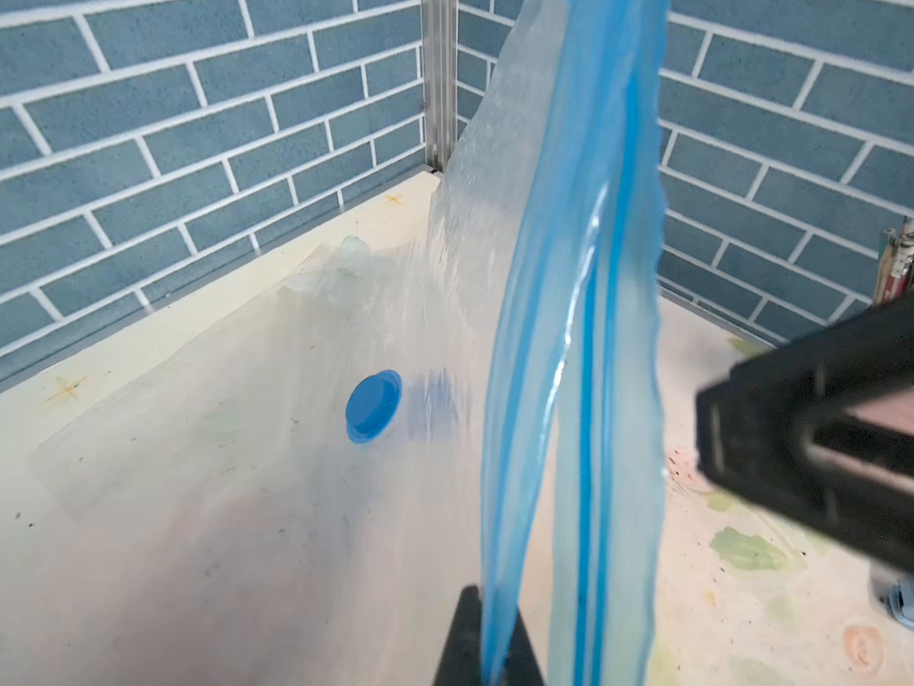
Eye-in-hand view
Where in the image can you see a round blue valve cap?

(x=375, y=406)

